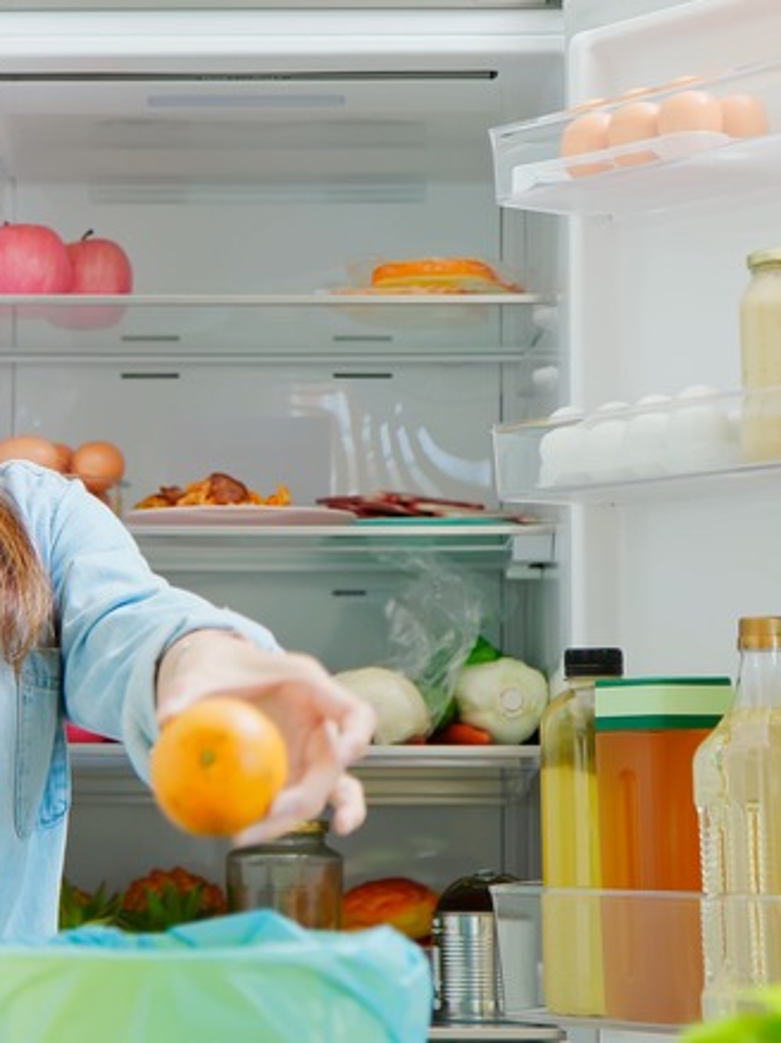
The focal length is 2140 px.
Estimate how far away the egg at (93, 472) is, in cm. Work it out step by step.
Edge pixels: (69, 468), (125, 468)
Actual span ≈ 6.7 cm
Span in the image = 125 - 69 = 56 px
Distance = focal length · actual span / span in the image = 2140 · 6.7 / 56 = 256.0 cm
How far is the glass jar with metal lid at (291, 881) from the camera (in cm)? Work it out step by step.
Edge pixels: (225, 874), (343, 874)
Actual span ≈ 13.7 cm
Span in the image = 343 - 225 = 118 px
Distance = focal length · actual span / span in the image = 2140 · 13.7 / 118 = 248.5 cm
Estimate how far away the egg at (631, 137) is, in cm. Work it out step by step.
Edge pixels: (632, 101), (632, 165)
Actual span ≈ 5.2 cm
Span in the image = 165 - 101 = 64 px
Distance = focal length · actual span / span in the image = 2140 · 5.2 / 64 = 173.9 cm
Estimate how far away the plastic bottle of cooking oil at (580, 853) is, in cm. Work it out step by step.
Edge pixels: (585, 647), (566, 1013)
Actual span ≈ 30.5 cm
Span in the image = √((585 - 566)² + (1013 - 647)²) = 366 px
Distance = focal length · actual span / span in the image = 2140 · 30.5 / 366 = 178.3 cm
